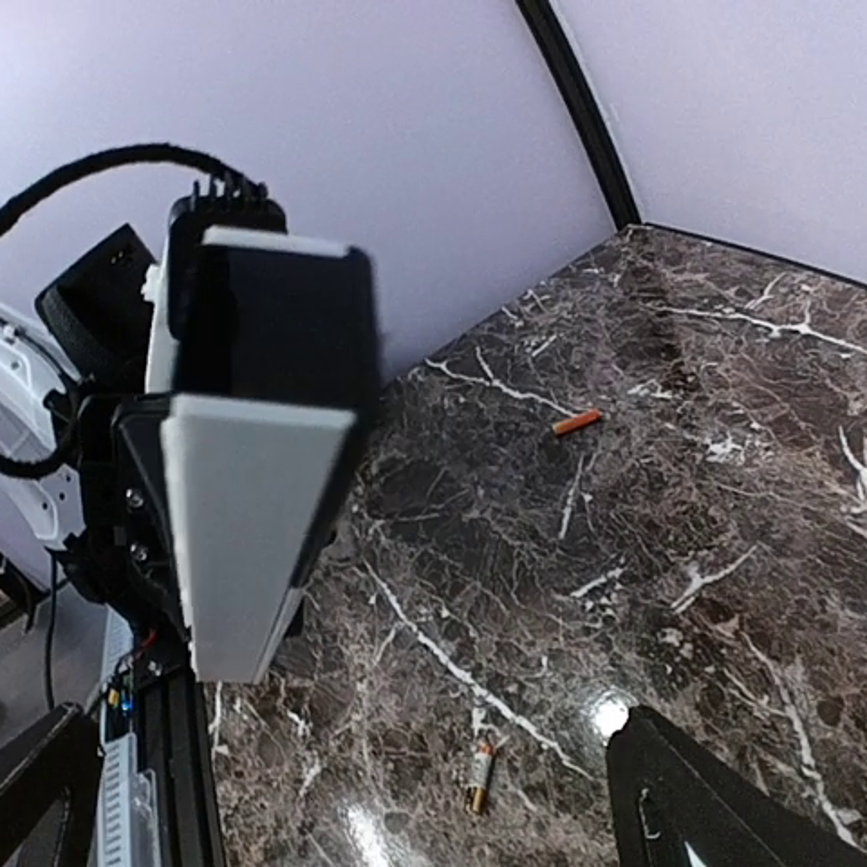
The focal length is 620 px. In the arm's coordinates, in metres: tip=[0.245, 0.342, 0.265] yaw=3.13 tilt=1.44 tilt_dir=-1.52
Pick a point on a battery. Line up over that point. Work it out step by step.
Battery: pixel (483, 759)
Going straight down, the gripper lands: below the image
Error right in the image ≈ -0.049 m
Error up in the image ≈ 0.115 m
Image right, in the arm's axes = (cos(yaw), sin(yaw)) = (cos(3.13), sin(3.13)) = (-1.000, 0.012)
Image up, in the arm's axes = (-sin(yaw), cos(yaw)) = (-0.012, -1.000)
Move = error right × image right + error up × image up = -0.049 × (-1.000, 0.012) + 0.115 × (-0.012, -1.000) = (0.048, -0.116) m
New position = tip + move = (0.245, 0.342) + (0.048, -0.116) = (0.293, 0.226) m
Distance to move = √(0.048² + (-0.116)²) = 0.126 m
Lined up to begin with (within 0.02 m)? 0.126 ≥ 0.02, so no
